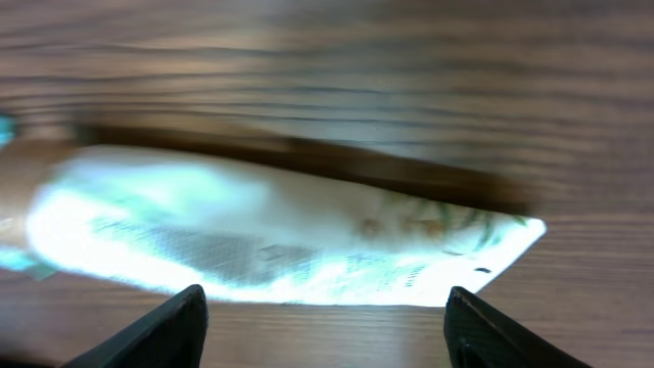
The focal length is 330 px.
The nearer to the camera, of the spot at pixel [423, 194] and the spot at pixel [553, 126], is the spot at pixel [553, 126].
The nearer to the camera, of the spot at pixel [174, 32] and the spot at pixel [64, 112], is the spot at pixel [174, 32].
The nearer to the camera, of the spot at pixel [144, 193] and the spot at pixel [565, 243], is the spot at pixel [144, 193].
